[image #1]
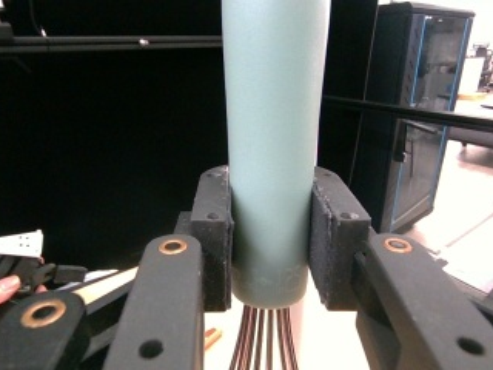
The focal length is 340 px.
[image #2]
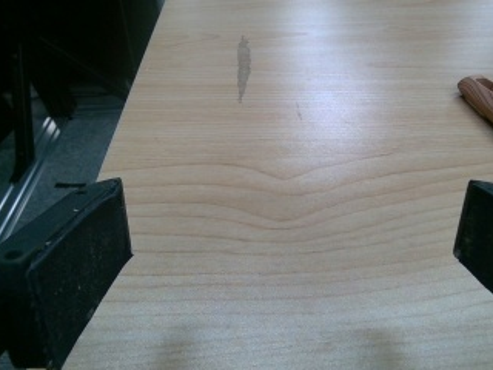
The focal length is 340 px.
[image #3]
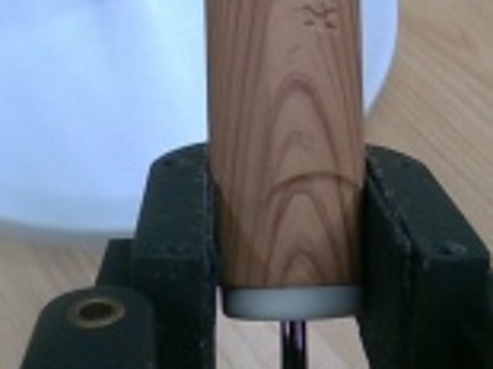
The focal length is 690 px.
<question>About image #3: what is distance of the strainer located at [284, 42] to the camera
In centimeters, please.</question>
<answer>9.5</answer>
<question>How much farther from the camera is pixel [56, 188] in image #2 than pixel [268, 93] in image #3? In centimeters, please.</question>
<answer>113.4</answer>
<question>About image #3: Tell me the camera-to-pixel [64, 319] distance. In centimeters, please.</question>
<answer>7.0</answer>
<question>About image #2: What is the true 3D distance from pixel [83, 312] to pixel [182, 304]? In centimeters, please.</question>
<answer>5.3</answer>
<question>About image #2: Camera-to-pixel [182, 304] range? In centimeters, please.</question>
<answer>12.2</answer>
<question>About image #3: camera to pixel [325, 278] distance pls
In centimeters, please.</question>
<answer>9.3</answer>
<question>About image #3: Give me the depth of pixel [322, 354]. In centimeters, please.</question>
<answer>20.2</answer>
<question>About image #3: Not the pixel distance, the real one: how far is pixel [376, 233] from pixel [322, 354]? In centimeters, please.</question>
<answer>12.1</answer>
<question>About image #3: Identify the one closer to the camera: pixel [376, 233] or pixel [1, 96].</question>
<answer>pixel [376, 233]</answer>
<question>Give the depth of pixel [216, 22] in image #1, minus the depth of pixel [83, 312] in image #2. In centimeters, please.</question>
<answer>110.5</answer>
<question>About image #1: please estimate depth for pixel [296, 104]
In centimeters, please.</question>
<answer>7.9</answer>
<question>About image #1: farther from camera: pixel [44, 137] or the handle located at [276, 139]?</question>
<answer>pixel [44, 137]</answer>
